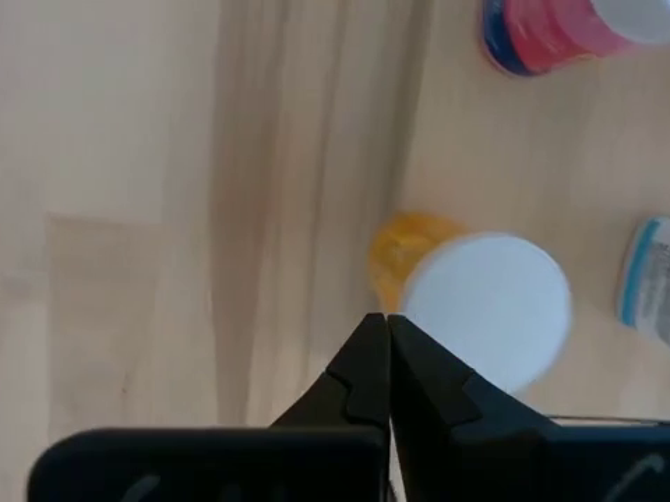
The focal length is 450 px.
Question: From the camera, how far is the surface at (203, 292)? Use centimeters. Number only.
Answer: 21.7

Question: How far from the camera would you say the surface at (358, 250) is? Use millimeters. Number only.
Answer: 223

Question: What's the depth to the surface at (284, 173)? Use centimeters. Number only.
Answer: 20.9

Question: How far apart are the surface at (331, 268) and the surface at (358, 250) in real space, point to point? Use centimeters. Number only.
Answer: 1.6

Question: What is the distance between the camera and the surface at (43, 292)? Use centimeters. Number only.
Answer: 20.7

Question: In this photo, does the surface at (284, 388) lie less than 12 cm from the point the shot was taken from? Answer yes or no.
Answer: No.

